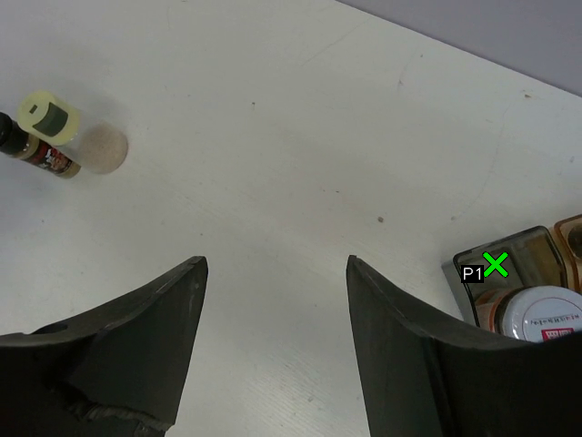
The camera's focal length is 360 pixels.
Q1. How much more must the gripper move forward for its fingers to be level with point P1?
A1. 11.1 centimeters

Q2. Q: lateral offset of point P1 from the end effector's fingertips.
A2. Right: 20.9 centimeters

